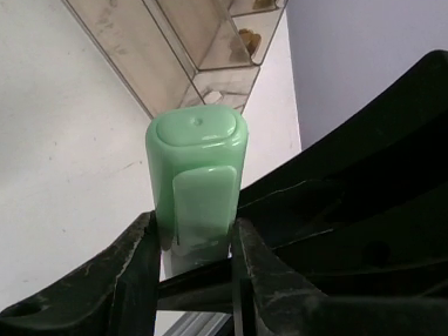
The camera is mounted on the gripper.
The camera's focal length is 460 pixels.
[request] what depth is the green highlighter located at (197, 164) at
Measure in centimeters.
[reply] 10.4 centimeters
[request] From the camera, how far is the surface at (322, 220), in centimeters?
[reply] 17.2 centimeters
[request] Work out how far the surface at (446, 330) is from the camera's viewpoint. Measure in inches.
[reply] 1.3 inches
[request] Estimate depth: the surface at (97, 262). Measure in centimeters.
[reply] 10.0 centimeters
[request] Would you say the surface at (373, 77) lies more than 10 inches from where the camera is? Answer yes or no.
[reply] Yes
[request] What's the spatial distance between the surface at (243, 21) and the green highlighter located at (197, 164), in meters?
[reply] 0.384 meters
